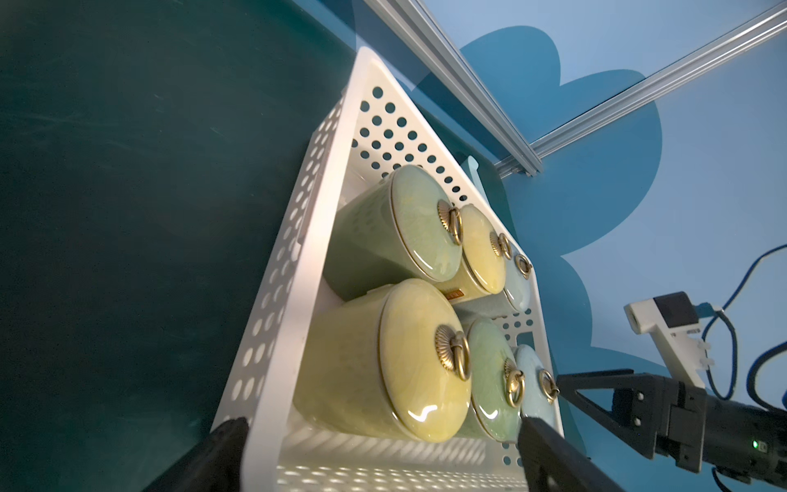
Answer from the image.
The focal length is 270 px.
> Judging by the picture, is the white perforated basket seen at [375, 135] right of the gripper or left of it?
left
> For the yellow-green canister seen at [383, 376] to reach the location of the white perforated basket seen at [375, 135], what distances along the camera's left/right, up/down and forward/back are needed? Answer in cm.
left by 0.9cm, up by 15.5cm, forward by 11.4cm
